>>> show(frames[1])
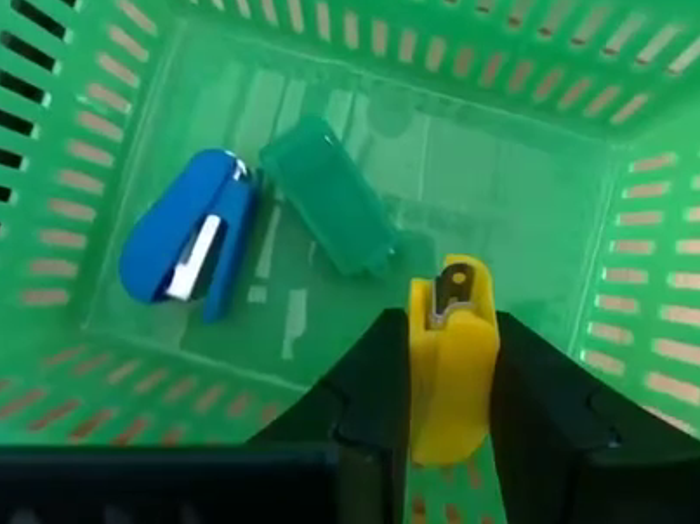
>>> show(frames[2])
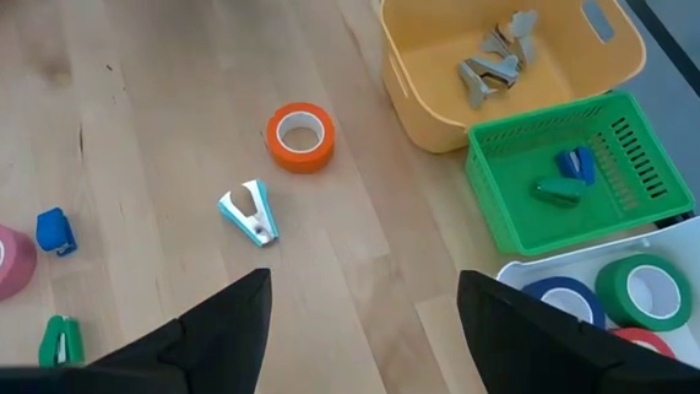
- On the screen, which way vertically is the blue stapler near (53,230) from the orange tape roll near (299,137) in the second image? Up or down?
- down
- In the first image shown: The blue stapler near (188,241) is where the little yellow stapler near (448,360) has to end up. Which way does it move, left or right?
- left
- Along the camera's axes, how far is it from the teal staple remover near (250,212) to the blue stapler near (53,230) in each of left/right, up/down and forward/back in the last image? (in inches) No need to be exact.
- left by 6 inches, then down by 1 inch, then back by 1 inch
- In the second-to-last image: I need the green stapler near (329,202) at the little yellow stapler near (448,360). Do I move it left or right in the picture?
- right
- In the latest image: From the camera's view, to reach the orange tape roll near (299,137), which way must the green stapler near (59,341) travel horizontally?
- right
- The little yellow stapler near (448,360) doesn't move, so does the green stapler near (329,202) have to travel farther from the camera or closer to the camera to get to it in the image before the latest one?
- closer
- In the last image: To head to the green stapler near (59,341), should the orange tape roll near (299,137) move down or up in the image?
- down
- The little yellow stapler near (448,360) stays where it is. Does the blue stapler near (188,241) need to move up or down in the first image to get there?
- down
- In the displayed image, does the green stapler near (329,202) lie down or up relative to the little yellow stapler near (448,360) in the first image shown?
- up
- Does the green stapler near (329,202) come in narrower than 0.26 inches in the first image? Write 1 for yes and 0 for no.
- 0
